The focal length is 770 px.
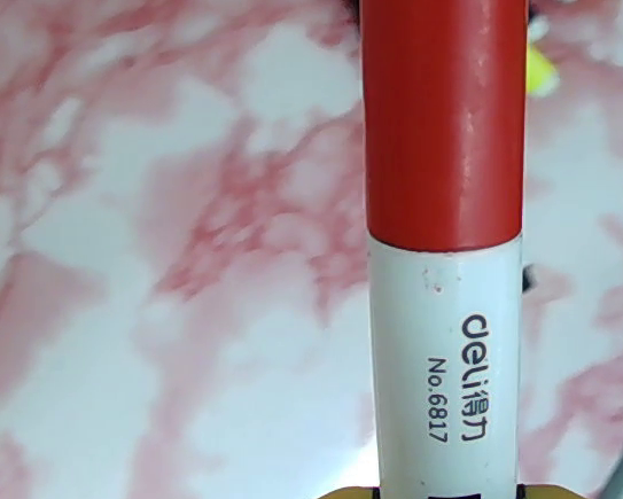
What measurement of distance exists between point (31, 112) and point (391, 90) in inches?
7.73

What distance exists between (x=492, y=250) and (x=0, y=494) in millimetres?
194

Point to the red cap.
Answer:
(448, 41)

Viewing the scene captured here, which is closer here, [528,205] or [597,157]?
[528,205]

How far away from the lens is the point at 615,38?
1.139 ft

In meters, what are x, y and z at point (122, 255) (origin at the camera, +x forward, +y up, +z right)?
(0.239, -0.003, -0.060)

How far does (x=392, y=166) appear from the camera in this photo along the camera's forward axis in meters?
0.070

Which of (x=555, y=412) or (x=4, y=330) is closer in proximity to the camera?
(x=4, y=330)

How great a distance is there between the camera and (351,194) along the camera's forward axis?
27.5 cm

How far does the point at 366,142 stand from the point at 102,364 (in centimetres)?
17.9

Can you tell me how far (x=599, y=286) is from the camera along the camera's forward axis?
0.311 meters

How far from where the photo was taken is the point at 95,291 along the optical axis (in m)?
0.234

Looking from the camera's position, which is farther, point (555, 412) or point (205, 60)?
point (555, 412)

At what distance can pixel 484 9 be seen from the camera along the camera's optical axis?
0.208ft

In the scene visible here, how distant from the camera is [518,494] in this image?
88 millimetres

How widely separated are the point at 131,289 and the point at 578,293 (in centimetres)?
17.8

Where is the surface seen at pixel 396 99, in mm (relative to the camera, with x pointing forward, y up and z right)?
(67, 13, 7)

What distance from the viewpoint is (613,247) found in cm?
31.8

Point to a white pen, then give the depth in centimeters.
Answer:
(448, 353), 7.3 centimeters
